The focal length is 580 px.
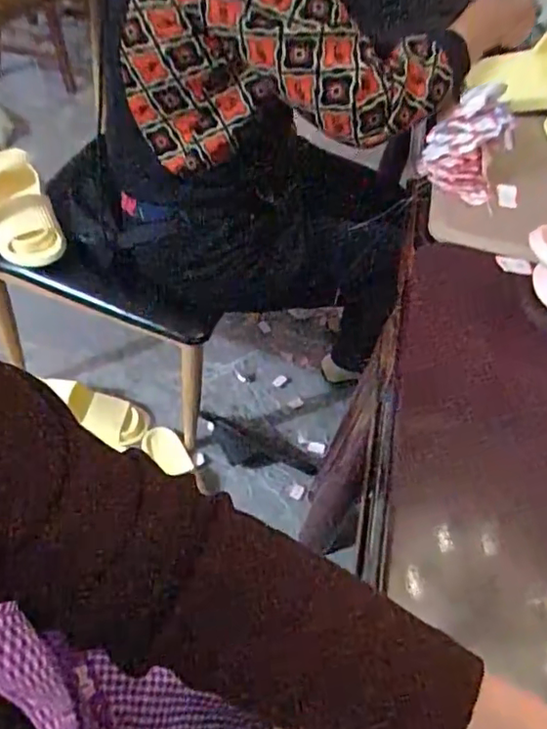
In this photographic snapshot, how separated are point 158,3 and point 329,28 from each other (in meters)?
0.203

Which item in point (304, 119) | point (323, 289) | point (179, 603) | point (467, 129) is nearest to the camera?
point (179, 603)

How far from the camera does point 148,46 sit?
2.250 ft

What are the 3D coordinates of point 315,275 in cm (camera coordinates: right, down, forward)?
(7.1, -15.2, 98.4)

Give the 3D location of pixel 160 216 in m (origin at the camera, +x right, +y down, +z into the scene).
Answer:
(-0.172, -0.226, 0.881)

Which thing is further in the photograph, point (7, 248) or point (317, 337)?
point (317, 337)

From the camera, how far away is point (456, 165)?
2.100 feet

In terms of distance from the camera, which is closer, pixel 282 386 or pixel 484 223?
pixel 484 223

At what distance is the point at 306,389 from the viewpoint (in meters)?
1.380

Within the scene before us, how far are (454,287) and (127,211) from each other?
1.715ft

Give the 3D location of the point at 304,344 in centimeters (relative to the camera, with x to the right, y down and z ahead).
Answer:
(8.0, -5.3, 152.1)

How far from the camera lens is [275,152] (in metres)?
0.780

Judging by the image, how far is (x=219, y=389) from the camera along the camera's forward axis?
1348mm

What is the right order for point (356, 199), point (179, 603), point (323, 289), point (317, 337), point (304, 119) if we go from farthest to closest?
point (317, 337) → point (323, 289) → point (356, 199) → point (304, 119) → point (179, 603)

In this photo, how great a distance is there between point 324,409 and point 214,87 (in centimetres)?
78.6

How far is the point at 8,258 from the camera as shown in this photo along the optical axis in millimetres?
946

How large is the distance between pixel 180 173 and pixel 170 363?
1.892ft

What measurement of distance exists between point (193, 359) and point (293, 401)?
0.826 feet

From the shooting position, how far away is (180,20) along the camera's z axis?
0.666 meters

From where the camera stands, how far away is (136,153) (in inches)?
31.85

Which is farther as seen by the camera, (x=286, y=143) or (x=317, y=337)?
(x=317, y=337)

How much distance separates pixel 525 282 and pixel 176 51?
1.621ft

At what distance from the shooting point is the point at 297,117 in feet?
2.366
